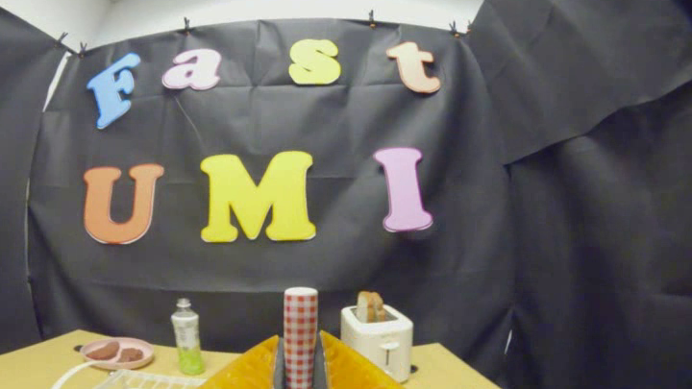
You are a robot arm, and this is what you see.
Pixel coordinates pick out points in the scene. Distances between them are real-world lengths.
Between the spot at (473, 46) and the spot at (93, 44), the distance is 183.5 cm.
Given the spot at (268, 295) and the spot at (473, 46), the farther one from the lens is the spot at (473, 46).
From the lens, the spot at (346, 125) is about 101.1 cm away.
From the lens, the spot at (93, 44) is about 96.6 cm away.
The spot at (191, 52) sits 99.0 cm from the camera.
